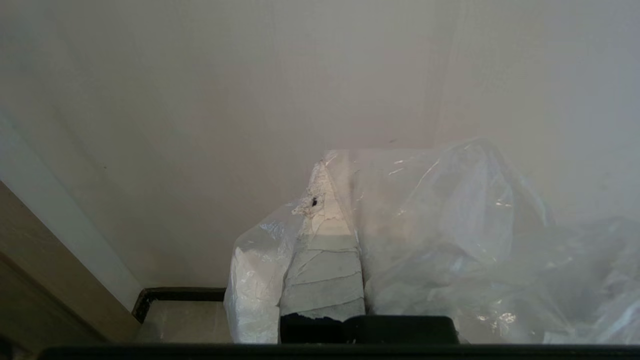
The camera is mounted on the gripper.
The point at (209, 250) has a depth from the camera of 0.71m.
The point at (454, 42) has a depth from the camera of 0.41m.
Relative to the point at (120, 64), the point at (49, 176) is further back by 0.13m.
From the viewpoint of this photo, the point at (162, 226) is 0.66m away.
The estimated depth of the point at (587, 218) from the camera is 0.59m.
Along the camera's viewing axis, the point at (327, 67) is 0.43m out.
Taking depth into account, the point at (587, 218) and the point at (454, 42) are 0.45m apart.
